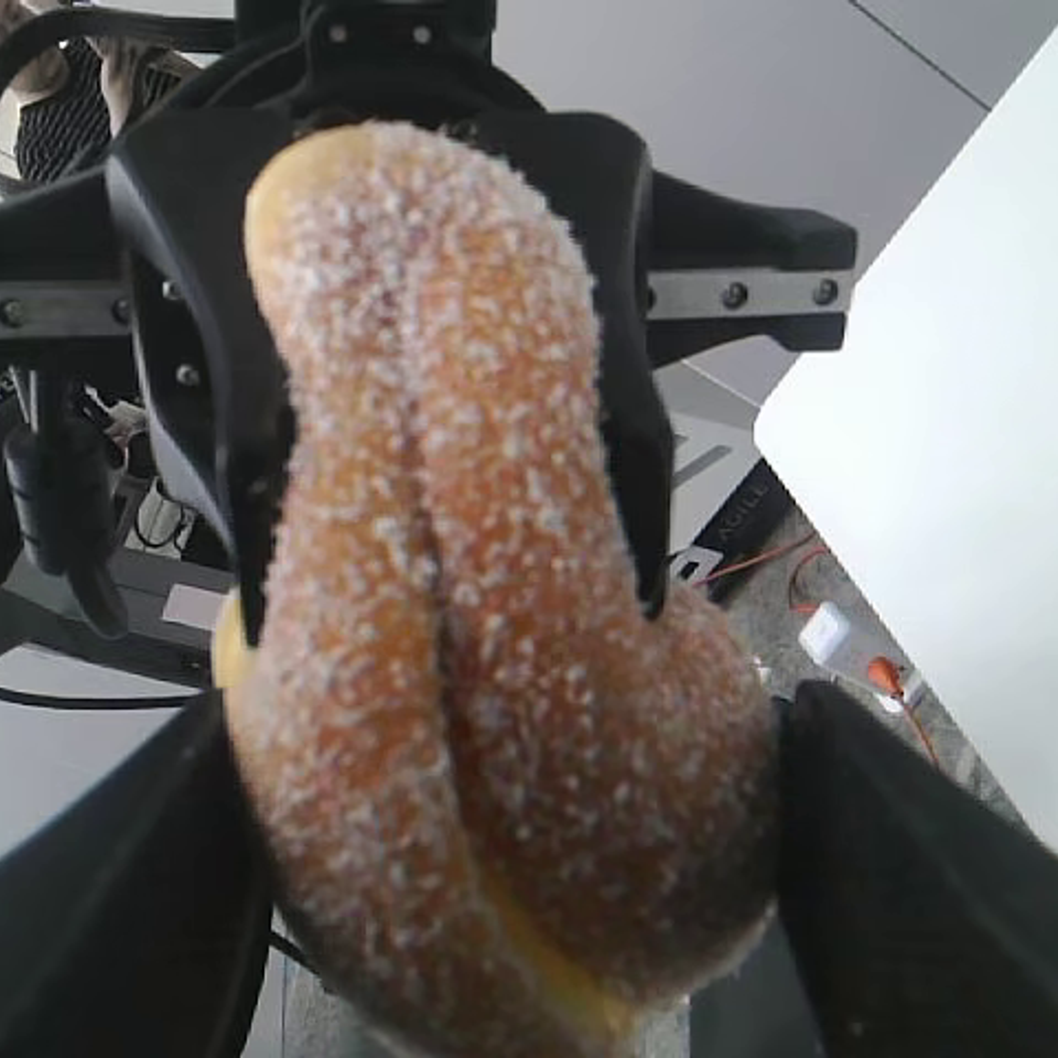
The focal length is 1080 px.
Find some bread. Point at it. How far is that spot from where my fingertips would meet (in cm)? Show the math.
Where the fingertips would meet: pixel (510, 714), depth ~ 12.1 cm
Bread: pixel (472, 660), depth ~ 8.2 cm
Forward = object depth - fingertip depth = 8.2 - 12.1 = -3.9 cm
Right of the fingertips ~ -0.2 cm
Down from the fingertips ~ -1.2 cm
Distance = sqrt(forward**2 + right**2 + down**2) = sqrt((-3.9)**2 + (-0.2)**2 + (-1.2)**2) = 4.1 cm
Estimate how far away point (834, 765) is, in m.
0.099
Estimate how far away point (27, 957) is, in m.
0.070
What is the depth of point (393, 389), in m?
0.085
